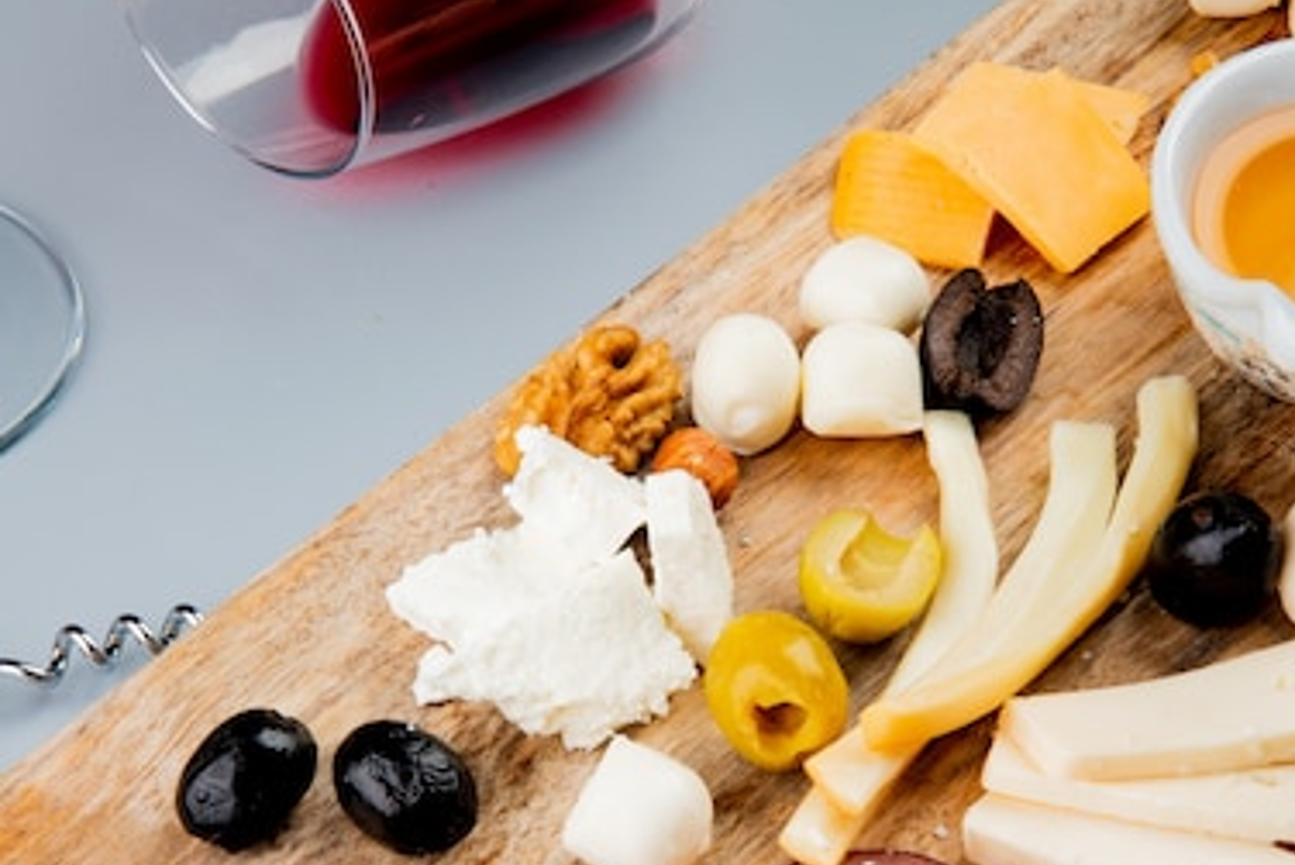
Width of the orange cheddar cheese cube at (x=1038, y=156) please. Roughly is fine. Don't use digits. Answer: Twenty-seven millimetres.
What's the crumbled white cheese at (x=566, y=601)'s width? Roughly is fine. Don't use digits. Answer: Forty-eight millimetres.
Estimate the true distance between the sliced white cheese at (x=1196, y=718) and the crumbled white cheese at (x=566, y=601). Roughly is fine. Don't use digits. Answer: Ninety-five millimetres.
